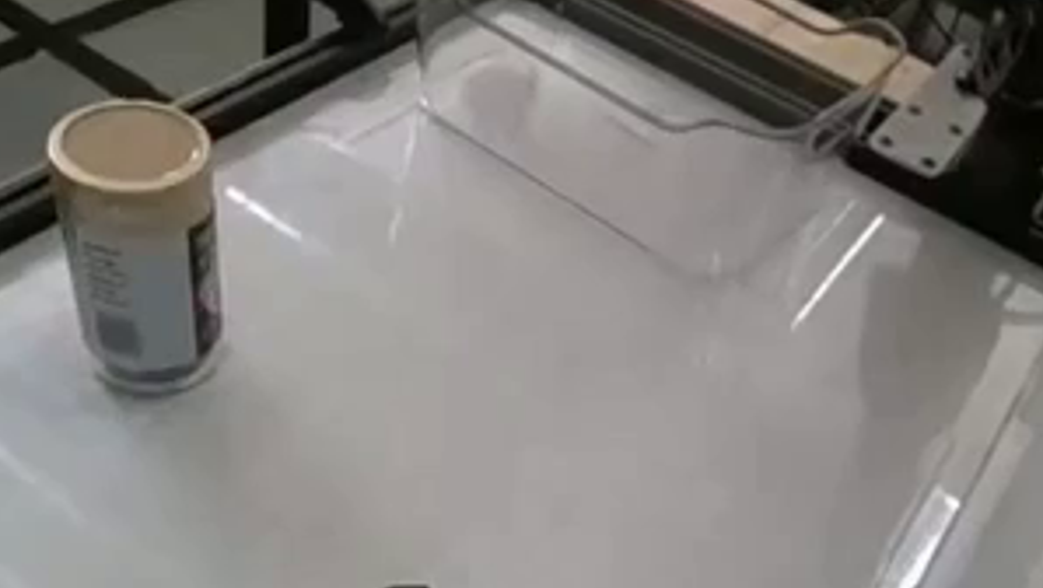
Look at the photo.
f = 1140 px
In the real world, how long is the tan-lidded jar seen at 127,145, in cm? about 12.2 cm
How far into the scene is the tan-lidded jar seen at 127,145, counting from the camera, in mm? about 452 mm
